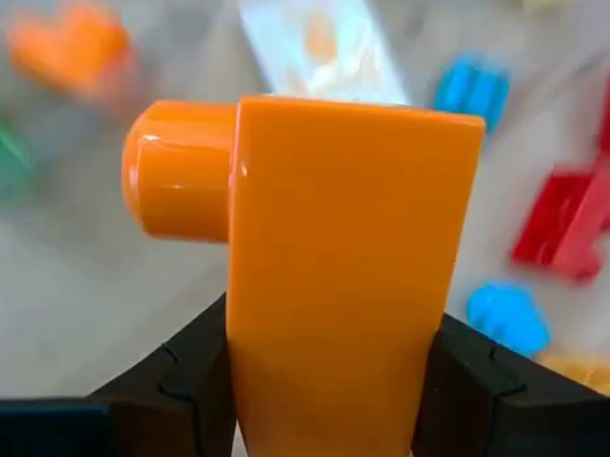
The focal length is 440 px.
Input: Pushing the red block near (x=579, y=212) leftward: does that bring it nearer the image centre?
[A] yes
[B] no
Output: [A] yes
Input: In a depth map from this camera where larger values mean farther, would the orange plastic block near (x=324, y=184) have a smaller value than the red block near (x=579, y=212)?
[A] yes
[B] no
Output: [A] yes
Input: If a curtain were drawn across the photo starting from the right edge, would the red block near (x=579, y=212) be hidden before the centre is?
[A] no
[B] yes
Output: [B] yes
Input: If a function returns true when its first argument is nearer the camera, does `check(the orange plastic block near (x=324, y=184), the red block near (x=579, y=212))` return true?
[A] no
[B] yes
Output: [B] yes
